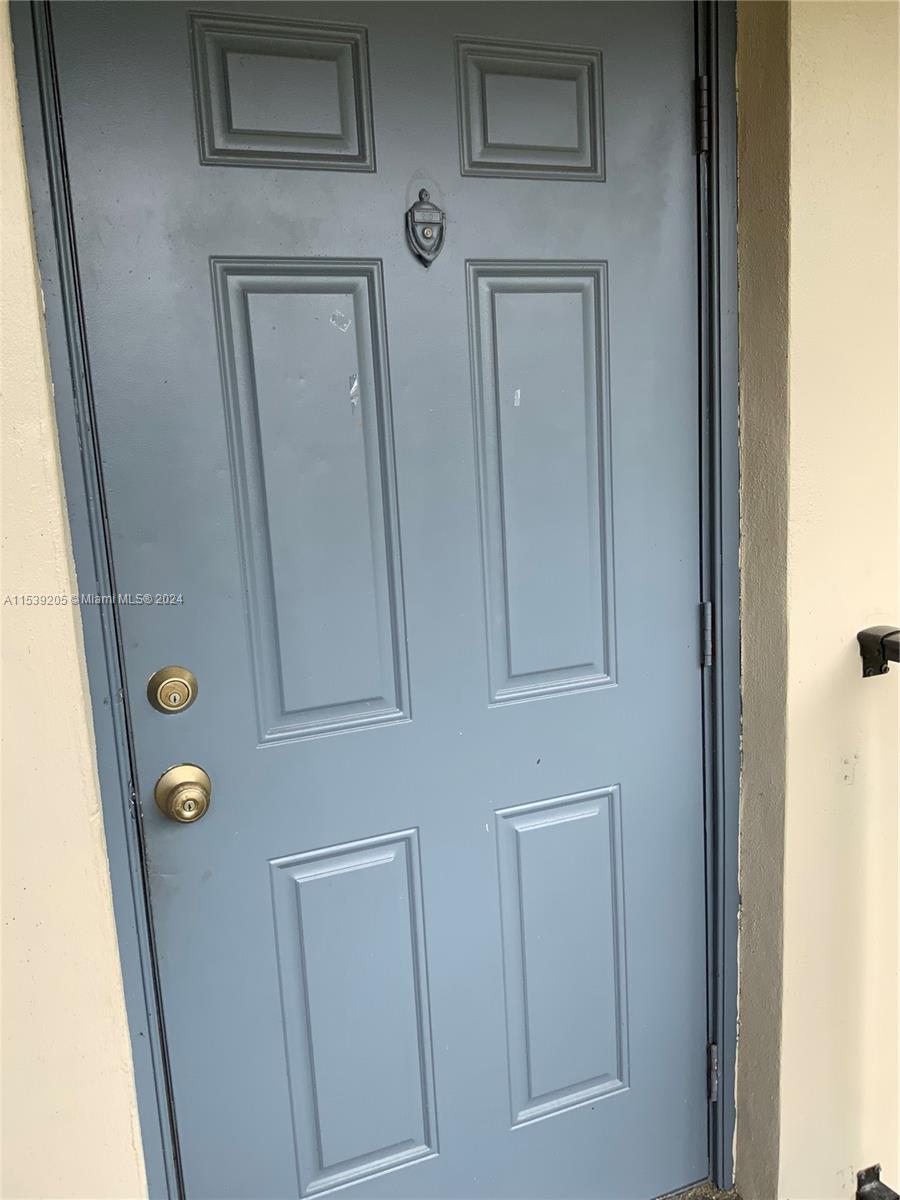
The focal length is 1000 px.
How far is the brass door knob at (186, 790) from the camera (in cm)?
133.5
